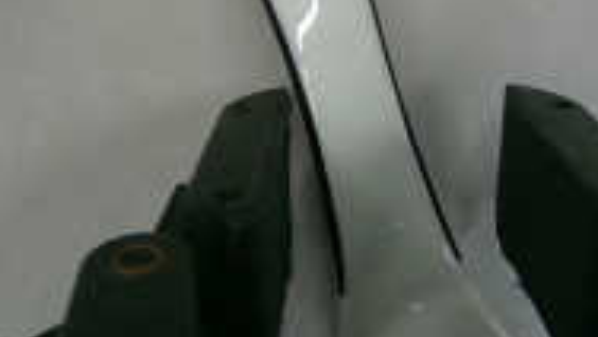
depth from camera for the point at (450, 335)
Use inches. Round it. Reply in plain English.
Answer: Seen from the camera, the point at (450, 335) lies at a depth of 4 in.
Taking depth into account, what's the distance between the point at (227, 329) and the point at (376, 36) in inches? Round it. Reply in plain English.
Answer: The Euclidean distance from the point at (227, 329) to the point at (376, 36) measures 2 in.
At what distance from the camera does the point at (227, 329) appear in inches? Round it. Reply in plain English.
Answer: The depth of the point at (227, 329) is 3 in.
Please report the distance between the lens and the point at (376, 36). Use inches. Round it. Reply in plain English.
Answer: The point at (376, 36) has a depth from the camera of 4 in.
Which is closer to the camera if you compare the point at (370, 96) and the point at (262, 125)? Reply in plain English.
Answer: Comparing how far the point at (370, 96) and the point at (262, 125) are from the camera, the nearer is the point at (262, 125).
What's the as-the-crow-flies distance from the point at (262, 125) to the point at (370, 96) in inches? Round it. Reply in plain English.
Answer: The vector from the point at (262, 125) to the point at (370, 96) has a length of 1 in.
